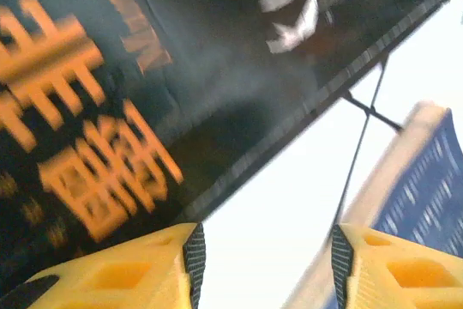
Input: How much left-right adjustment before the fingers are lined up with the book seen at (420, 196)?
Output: About 3.0 in to the right.
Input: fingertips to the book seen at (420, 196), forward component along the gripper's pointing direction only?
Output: Looks like 2.4 in.
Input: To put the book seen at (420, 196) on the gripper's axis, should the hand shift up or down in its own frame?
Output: Shift down.
